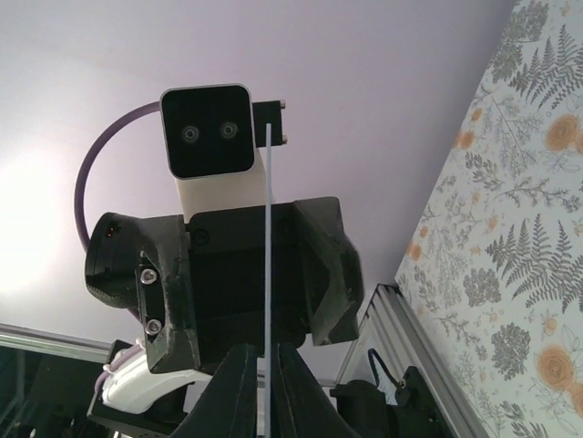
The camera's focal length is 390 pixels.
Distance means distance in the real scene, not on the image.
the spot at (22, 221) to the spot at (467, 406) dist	0.781 m.
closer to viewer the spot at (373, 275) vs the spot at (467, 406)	The spot at (467, 406).
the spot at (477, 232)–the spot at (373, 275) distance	0.281 m.
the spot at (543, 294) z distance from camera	0.435 m.
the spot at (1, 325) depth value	0.774 m.
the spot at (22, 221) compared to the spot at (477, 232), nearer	The spot at (477, 232).
